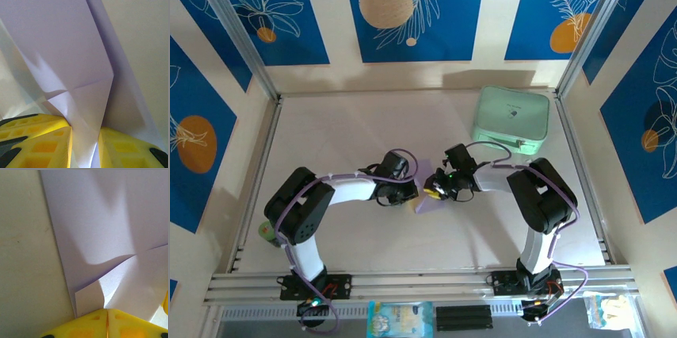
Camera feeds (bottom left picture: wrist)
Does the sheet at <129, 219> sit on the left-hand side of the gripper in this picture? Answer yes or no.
no
